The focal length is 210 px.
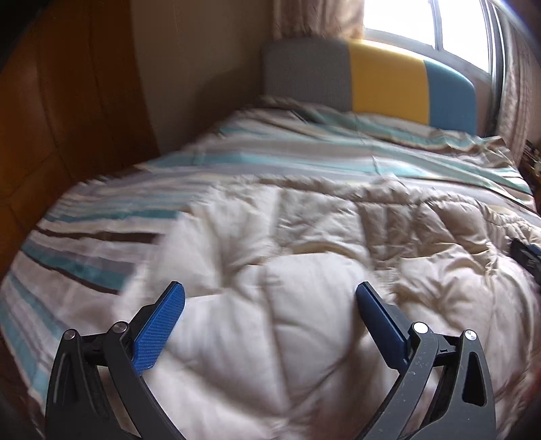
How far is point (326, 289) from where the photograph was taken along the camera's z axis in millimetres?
105

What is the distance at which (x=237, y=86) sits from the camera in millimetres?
999

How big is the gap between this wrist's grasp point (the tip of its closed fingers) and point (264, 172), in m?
0.27

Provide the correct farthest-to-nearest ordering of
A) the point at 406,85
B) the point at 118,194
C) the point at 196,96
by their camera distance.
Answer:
the point at 196,96, the point at 406,85, the point at 118,194

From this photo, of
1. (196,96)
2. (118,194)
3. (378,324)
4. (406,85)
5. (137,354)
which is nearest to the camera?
(137,354)

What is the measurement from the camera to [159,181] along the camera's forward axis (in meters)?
0.36

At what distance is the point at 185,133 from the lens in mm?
1261

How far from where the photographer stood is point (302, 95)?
0.73 m

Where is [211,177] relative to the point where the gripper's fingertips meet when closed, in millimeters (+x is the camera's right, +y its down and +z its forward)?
(-107, -119, 219)

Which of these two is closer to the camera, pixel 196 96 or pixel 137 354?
pixel 137 354

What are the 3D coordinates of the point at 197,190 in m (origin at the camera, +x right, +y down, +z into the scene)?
(-0.121, -0.057, 0.319)

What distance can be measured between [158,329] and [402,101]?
3.325 ft

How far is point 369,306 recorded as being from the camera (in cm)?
9.0

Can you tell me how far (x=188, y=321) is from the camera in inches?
3.86

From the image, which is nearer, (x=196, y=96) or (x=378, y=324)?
(x=378, y=324)

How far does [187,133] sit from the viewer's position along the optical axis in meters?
1.26

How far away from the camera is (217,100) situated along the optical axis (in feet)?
3.52

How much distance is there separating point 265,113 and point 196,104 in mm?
743

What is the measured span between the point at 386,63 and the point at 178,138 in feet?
4.46

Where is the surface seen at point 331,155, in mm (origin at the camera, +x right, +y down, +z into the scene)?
(139, -169, 469)

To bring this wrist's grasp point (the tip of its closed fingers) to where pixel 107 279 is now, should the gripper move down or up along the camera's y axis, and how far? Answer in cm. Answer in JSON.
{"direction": "down", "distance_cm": 3.4}

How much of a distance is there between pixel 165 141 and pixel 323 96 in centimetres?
118.2

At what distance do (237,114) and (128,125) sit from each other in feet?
2.96

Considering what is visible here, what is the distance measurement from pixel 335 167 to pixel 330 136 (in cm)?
21.8

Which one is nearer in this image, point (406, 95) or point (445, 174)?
point (445, 174)

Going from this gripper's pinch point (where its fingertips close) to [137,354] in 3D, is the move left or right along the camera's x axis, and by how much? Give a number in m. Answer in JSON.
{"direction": "left", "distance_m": 0.049}

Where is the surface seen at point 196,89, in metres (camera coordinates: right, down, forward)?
(-0.473, -0.841, 1.034)
